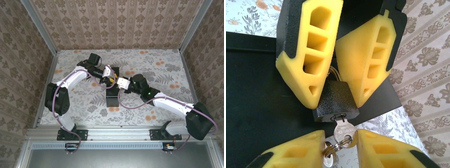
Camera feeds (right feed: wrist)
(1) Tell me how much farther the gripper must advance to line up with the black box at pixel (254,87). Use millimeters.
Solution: Roughly 11 millimeters
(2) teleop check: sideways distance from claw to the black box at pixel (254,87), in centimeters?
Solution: 5.7 centimeters to the left
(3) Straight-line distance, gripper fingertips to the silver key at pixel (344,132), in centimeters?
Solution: Roughly 1.1 centimeters
